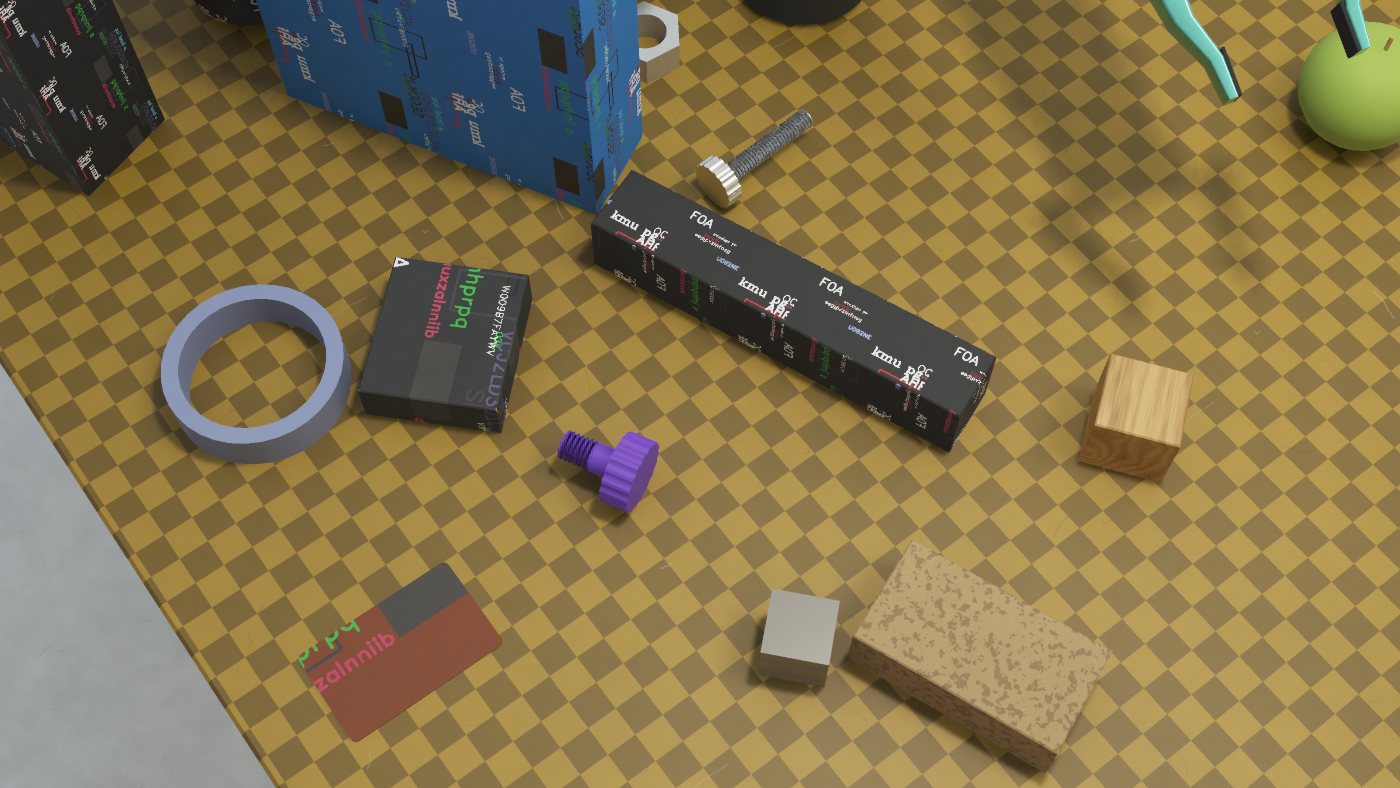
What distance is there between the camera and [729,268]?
91.7 cm

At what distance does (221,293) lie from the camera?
92.9 centimetres

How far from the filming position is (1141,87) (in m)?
1.024

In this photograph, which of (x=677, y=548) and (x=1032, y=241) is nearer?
(x=677, y=548)

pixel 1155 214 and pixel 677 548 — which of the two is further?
pixel 1155 214

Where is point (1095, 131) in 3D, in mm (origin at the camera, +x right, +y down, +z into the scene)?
(226, -150, 1009)

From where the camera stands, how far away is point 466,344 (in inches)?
35.92

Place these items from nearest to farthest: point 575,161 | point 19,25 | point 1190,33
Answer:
point 1190,33 → point 19,25 → point 575,161

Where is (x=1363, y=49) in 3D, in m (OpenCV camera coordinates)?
(0.288, -0.149, 0.764)

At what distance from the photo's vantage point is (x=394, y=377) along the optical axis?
2.963 ft

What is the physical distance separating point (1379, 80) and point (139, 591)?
1091 millimetres

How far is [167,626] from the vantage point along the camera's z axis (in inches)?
59.90

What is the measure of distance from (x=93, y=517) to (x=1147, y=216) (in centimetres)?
100.5

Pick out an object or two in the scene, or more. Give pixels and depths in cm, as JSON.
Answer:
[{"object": "box", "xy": [792, 310], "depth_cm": 90.5}, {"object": "block", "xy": [1136, 418], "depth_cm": 87.6}]

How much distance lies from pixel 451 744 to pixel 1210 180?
1.708 feet

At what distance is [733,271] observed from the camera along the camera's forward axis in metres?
0.916

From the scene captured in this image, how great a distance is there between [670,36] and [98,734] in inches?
32.74

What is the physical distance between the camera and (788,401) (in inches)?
36.53
